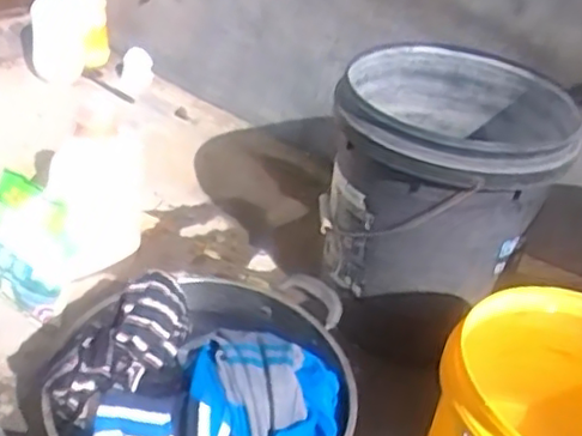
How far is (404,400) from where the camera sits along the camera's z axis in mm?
1071

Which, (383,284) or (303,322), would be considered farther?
(383,284)

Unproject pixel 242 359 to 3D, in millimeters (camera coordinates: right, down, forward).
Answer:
(-53, 154, 798)

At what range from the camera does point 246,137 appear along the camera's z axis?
5.098 feet

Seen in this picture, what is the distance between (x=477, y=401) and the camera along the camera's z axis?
0.691 m

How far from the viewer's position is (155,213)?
1285mm

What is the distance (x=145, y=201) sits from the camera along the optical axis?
1.332m

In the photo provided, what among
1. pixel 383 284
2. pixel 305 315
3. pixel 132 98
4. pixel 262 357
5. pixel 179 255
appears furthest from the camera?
pixel 132 98

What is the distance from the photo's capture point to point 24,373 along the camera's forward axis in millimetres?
953

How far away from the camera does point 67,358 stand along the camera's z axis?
2.443 feet

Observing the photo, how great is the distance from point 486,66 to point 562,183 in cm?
23.9

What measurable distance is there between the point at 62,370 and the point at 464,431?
1.304ft

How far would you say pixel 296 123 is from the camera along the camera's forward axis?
5.071 ft

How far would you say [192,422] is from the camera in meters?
0.714

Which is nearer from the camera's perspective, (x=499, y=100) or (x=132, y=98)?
(x=499, y=100)

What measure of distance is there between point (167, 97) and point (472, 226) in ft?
3.098

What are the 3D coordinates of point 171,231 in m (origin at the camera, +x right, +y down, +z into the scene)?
(-0.204, 0.024, 1.247)

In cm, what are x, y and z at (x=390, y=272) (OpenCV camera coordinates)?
(13.2, 7.2, 98.5)

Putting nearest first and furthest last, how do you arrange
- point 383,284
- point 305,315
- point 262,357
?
point 262,357 < point 305,315 < point 383,284

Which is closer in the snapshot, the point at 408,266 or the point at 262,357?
the point at 262,357

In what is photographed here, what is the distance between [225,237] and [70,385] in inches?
21.52

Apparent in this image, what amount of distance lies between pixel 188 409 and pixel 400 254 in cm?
36.5

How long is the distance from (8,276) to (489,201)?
0.645 meters
